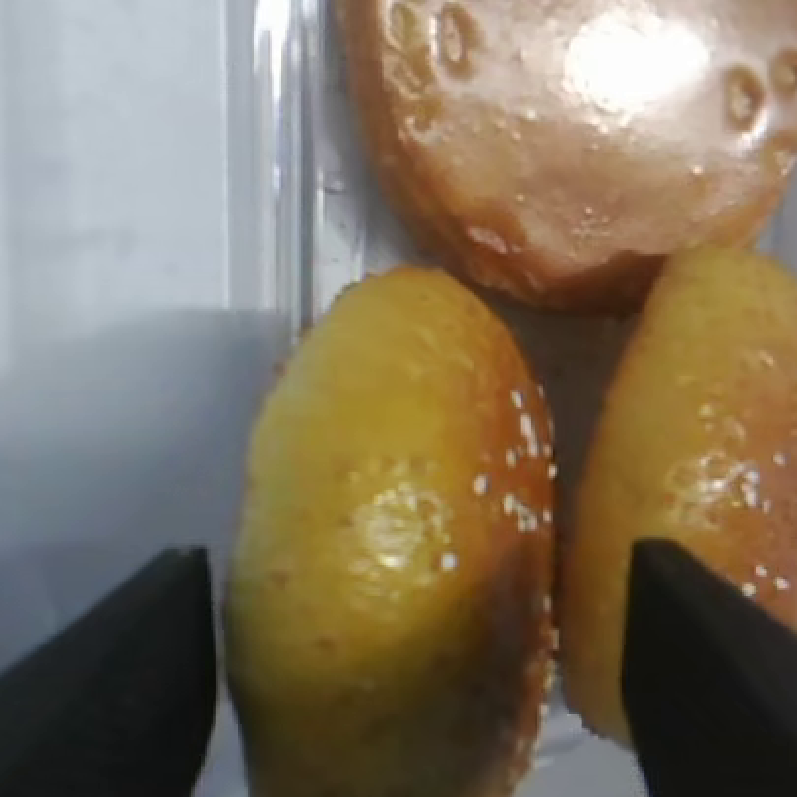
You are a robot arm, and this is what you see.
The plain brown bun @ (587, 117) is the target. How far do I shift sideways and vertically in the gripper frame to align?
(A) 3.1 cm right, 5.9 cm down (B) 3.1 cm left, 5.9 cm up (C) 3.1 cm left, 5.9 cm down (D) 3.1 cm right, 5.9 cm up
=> D
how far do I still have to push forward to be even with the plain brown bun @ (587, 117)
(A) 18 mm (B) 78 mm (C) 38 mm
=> B
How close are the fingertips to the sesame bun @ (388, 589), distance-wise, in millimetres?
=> 18 mm
